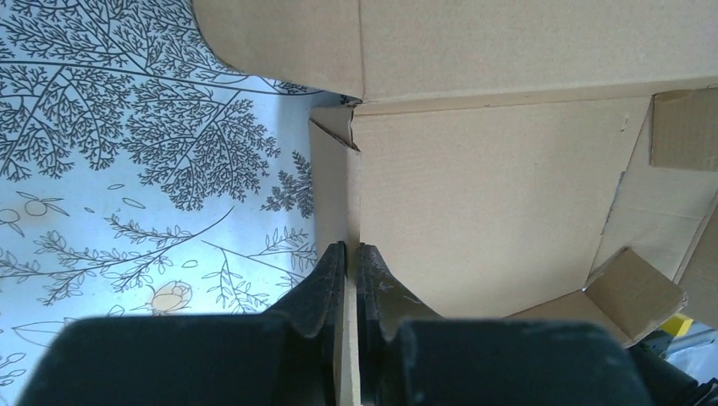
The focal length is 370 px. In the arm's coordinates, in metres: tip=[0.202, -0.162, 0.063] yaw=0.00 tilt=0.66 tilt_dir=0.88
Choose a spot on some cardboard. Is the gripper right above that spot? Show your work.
Cardboard: at (687, 107)
Where the gripper would land: (323, 220)
Error right in the picture ≈ 0.263 m
Error up in the picture ≈ 0.046 m
Picture right, in the arm's axes = (cos(yaw), sin(yaw)) = (cos(0.00), sin(0.00)) = (1.000, 0.000)
Picture up, in the arm's axes = (-sin(yaw), cos(yaw)) = (0.000, 1.000)
Move = error right · picture right + error up · picture up = 0.263 · (1.000, 0.000) + 0.046 · (0.000, 1.000) = (0.263, 0.046) m
New position = tip + move = (0.202, -0.162) + (0.263, 0.046) = (0.465, -0.116) m
Length of the move = √(0.263² + 0.046²) = 0.267 m
Lined up (within 0.02 m)? 0.267 ≥ 0.02, so no
